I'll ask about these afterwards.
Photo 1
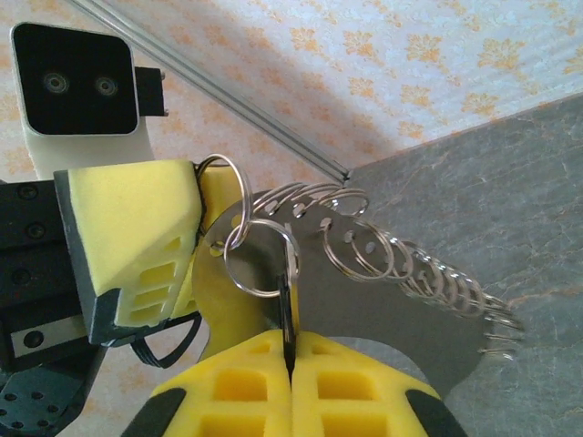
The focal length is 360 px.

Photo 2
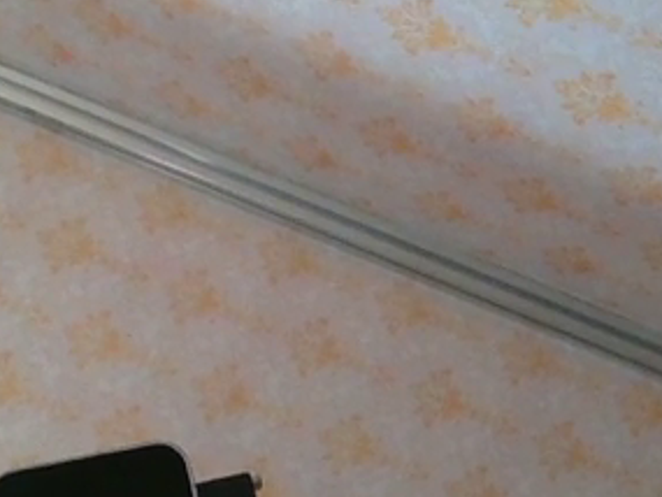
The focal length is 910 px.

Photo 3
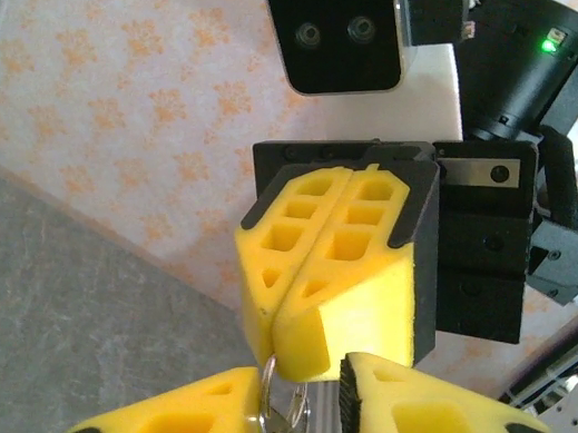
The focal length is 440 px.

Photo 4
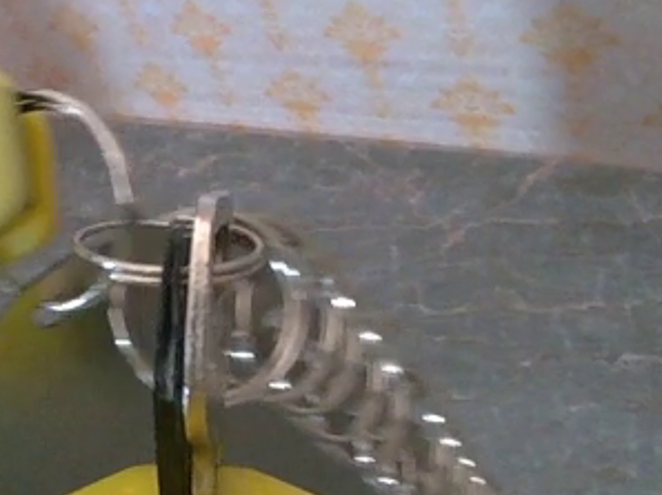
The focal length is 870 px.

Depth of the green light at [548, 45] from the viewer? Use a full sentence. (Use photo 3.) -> Along the camera's viewing axis, the green light at [548, 45] is 184 mm out.
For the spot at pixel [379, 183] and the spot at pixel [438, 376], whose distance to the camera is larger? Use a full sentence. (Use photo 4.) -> Of the spot at pixel [379, 183] and the spot at pixel [438, 376], the one sitting further away is the spot at pixel [379, 183].
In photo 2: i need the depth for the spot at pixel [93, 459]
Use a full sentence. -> The image puts the spot at pixel [93, 459] at a depth of 187 mm.
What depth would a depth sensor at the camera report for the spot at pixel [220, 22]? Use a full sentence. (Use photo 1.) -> Looking through the camera, the spot at pixel [220, 22] is about 611 mm away.
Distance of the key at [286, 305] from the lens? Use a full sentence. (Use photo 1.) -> From the lens, the key at [286, 305] is about 82 mm away.
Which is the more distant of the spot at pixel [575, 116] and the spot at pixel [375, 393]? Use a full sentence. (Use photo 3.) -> Of the spot at pixel [575, 116] and the spot at pixel [375, 393], the one sitting further away is the spot at pixel [575, 116].
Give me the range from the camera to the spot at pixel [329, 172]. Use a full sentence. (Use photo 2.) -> The spot at pixel [329, 172] has a depth from the camera of 829 mm.
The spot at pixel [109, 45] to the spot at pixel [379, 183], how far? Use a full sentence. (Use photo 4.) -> The distance from the spot at pixel [109, 45] to the spot at pixel [379, 183] is 281 mm.
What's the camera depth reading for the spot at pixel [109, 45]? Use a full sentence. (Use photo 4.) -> From where the picture was taken, the spot at pixel [109, 45] is about 750 mm away.
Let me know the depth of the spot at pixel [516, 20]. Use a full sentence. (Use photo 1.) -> Measured from the camera, the spot at pixel [516, 20] is 393 mm away.
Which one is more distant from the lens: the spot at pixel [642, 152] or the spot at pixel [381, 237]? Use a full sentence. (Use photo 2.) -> Seen from the camera, of the spot at pixel [642, 152] and the spot at pixel [381, 237] the further one is the spot at pixel [381, 237].
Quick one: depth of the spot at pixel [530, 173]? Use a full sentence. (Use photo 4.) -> The distance from the camera to the spot at pixel [530, 173] comes out to 630 mm.
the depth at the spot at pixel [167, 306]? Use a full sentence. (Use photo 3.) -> The range from the camera to the spot at pixel [167, 306] is 638 mm.
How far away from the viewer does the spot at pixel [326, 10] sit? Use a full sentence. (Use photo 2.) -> The spot at pixel [326, 10] appears at a camera distance of 632 mm.
